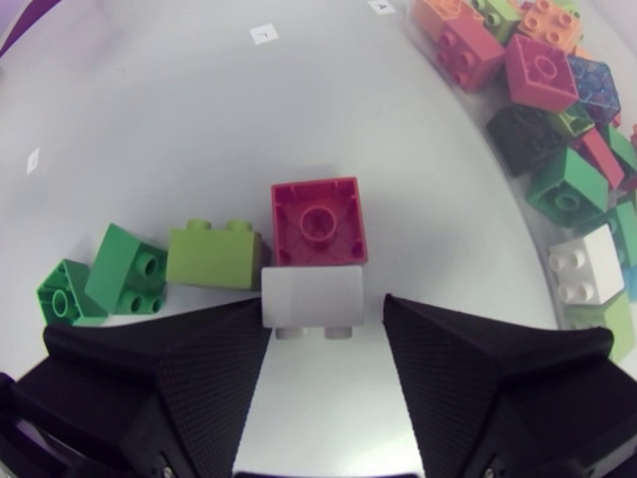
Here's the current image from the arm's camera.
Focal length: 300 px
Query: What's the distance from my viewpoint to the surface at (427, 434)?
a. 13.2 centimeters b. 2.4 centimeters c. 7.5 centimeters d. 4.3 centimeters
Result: c
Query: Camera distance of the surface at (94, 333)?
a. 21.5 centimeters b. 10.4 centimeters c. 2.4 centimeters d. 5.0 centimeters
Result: d
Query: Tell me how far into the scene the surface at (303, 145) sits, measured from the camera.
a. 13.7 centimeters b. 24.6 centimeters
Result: a
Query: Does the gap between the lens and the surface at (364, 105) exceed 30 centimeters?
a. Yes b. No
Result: b
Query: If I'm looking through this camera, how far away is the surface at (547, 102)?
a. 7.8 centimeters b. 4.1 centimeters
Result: a
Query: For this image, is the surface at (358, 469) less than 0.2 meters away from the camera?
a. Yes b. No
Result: a
